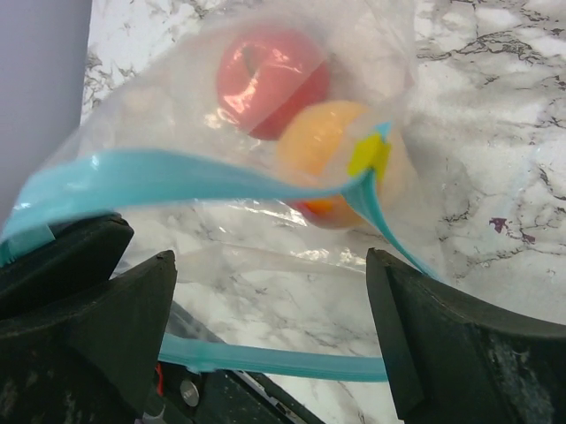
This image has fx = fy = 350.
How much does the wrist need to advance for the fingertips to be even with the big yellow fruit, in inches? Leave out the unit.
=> 3.1
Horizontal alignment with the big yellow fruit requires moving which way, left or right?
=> right
